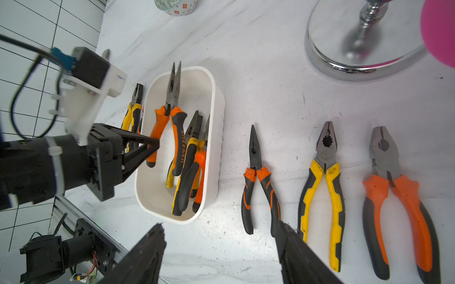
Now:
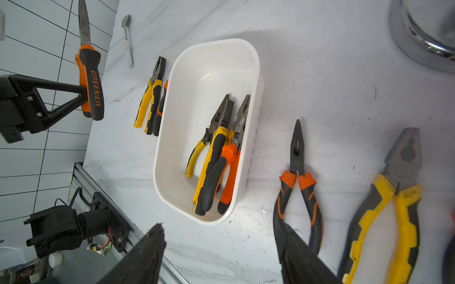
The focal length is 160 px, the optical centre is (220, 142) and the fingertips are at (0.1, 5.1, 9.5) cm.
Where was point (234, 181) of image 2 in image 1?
[203, 181]
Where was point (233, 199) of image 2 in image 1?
[203, 196]
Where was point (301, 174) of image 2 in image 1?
[259, 168]
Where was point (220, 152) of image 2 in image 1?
[193, 159]
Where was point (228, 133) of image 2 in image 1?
[199, 142]
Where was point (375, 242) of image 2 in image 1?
[319, 215]
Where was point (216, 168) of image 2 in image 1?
[190, 172]
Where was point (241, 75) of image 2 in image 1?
[206, 94]
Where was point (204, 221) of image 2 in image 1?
[181, 221]
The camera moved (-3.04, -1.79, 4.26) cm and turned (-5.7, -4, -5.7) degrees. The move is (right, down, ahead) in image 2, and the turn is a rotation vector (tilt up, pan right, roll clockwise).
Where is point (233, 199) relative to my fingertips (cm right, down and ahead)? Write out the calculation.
In image 1: (203, 196)
Lens distortion: small
With the camera's turn undone = (203, 196) rotated by (5.7, 4, 5.7) degrees = (210, 177)
Parallax in x = 210 − 233 = -23 px
Pixels from centre = 210 − 220 = -10 px
Depth = (focal length × move right − pixels from centre × move ahead) ÷ parallax = (160 × (-3.04) − (-10) × 4.26) ÷ (-23) = (-486.4 − (-42.6)) ÷ (-23) = -443.8 ÷ (-23) = 19.3 cm
Right of the camera ≈ 1.5 cm
Down from the camera ≈ 6.4 cm
Offset = (right, down, depth) − fingertips = (1.5, 6.4, 19.3) − (0.1, 5.1, 9.5) = (1.4, 1.3, 9.8) cm
Would closing now pinch that exact spot? no
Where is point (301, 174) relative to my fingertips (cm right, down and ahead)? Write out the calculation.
In image 1: (259, 168)
Lens distortion: small
With the camera's turn undone = (259, 168) rotated by (5.7, 4, 5.7) degrees = (268, 157)
Parallax in x = 268 − 301 = -33 px
Pixels from centre = 268 − 220 = 48 px
Depth = (focal length × move right − pixels from centre × move ahead) ÷ parallax = (160 × (-3.04) − 48 × 4.26) ÷ (-33) = (-486.4 − 204.48) ÷ (-33) = -690.88 ÷ (-33) = 20.9 cm
Right of the camera ≈ 10.6 cm
Down from the camera ≈ 3.9 cm
Offset = (right, down, depth) − fingertips = (10.6, 3.9, 20.9) − (0.1, 5.1, 9.5) = (10.5, -1.2, 11.4) cm
Would closing now pinch that exact spot? no
